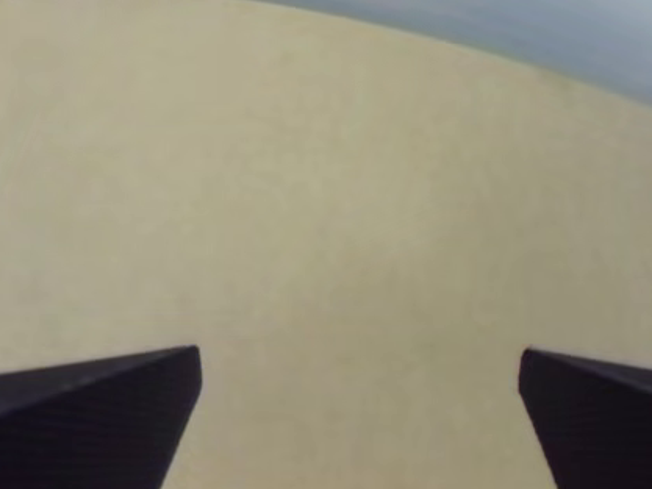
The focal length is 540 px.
How do the surface at (393, 391) and the surface at (391, 152) compare, which is closer to the camera? Answer in JSON. Answer: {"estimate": "surface at (393, 391)"}
Roughly how far is the surface at (279, 269) from the surface at (391, 152) in the actual scene? Use inches. A rough figure will do. Answer in JSON. Answer: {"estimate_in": 6}
How much is the distance from the surface at (255, 108) to the surface at (11, 328)? Use inches. A rough figure will do. Answer in JSON. Answer: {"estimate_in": 10}
Estimate the real-world distance between the surface at (169, 371) and the surface at (388, 405). Use inches. A rough figure will do. Answer in JSON. Answer: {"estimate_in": 11}
For this image, is the surface at (11, 328) less than 22 inches away from the camera? Answer in JSON. Answer: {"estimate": true}
What distance separates the surface at (388, 405) from the camera? Use inches. A rough figure will do. Answer in JSON. Answer: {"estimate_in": 14}
What's the z-distance of the surface at (169, 371) from the camera? Use inches. A rough figure will do. Answer in JSON. Answer: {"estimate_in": 4}
